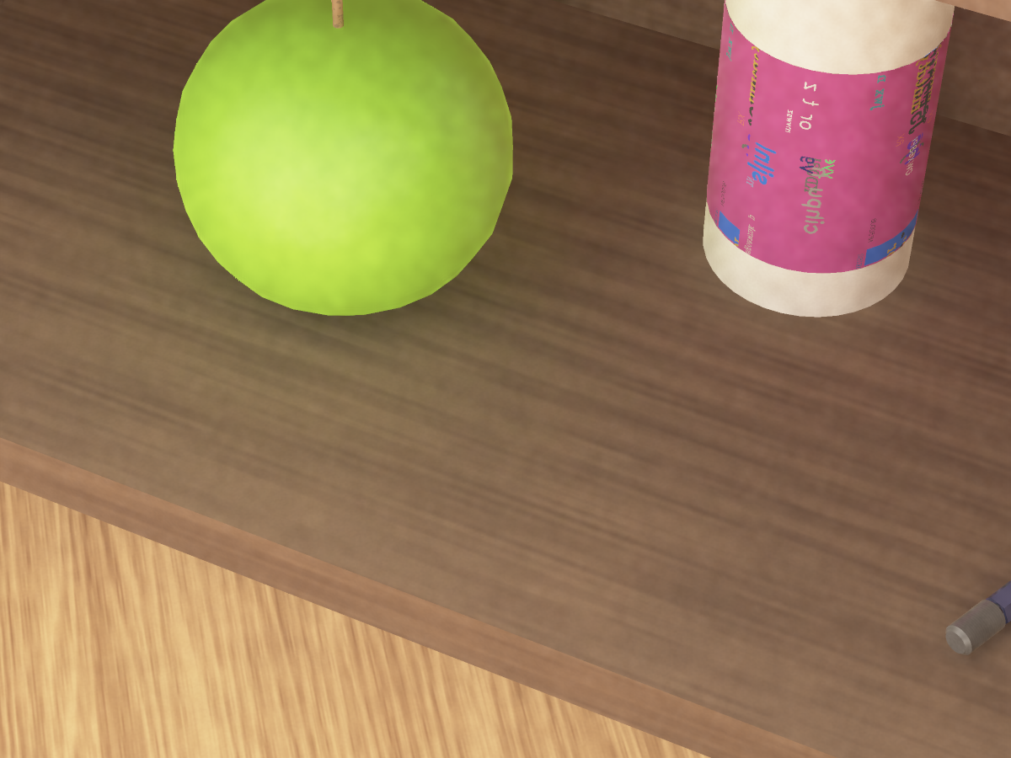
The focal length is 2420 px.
Camera distance of pixel (x=1004, y=690)?
Answer:
In this image, the depth of pixel (x=1004, y=690) is roughly 0.522 metres.
Camera distance of pixel (x=979, y=109)?
Answer:
In this image, the depth of pixel (x=979, y=109) is roughly 0.648 metres.
Camera distance of pixel (x=850, y=91)?
Answer:
In this image, the depth of pixel (x=850, y=91) is roughly 0.549 metres.
Camera distance of pixel (x=676, y=622)?
Answer:
In this image, the depth of pixel (x=676, y=622) is roughly 0.534 metres.
